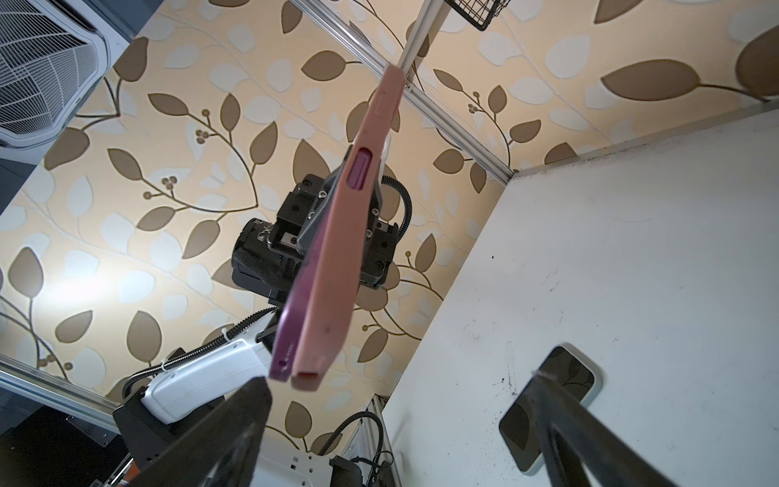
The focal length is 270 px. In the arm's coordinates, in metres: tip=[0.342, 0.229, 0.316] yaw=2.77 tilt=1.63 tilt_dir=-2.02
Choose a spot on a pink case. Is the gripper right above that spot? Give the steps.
Pink case: pixel (338, 253)
Going straight down, the gripper lands: below the image
Gap right in the image: about 0.030 m
Gap up in the image: about 0.002 m
Image right, in the arm's axes = (cos(yaw), sin(yaw)) = (cos(2.77), sin(2.77)) = (-0.932, 0.363)
Image up, in the arm's axes = (-sin(yaw), cos(yaw)) = (-0.363, -0.932)
Move = gap right * image right + gap up * image up = 0.030 * (-0.932, 0.363) + 0.002 * (-0.363, -0.932) = (-0.029, 0.009) m
Target = tip + move = (0.342, 0.229) + (-0.029, 0.009) = (0.313, 0.238) m
Distance to move = sqrt((-0.029)^2 + 0.009^2) = 0.030 m
Lined up (within 0.02 m)? 0.030 >= 0.02, so no
